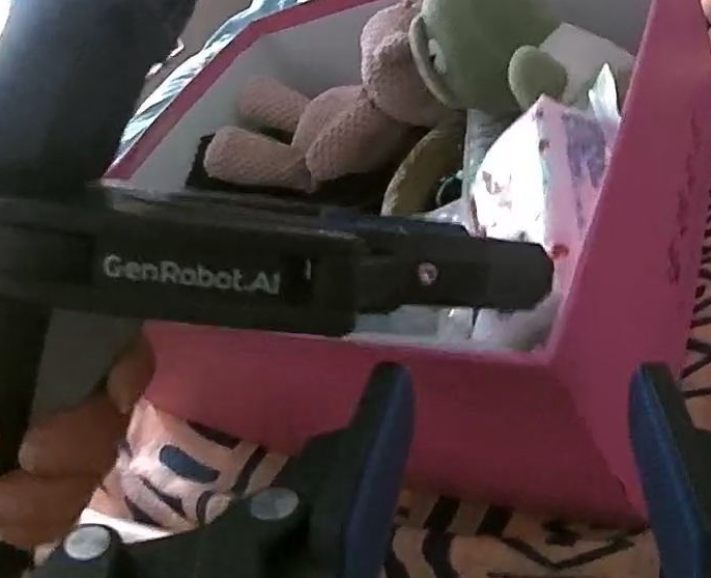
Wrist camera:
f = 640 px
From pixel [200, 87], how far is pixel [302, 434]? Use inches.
Best guess: 9.9 in.
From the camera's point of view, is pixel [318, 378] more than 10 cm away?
yep
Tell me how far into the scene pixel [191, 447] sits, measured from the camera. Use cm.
Roughly 33.3 cm.
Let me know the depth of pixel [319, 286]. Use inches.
Looks like 4.9 in.
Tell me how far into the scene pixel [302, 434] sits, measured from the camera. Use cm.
Maybe 24.8 cm.
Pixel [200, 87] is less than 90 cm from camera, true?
yep
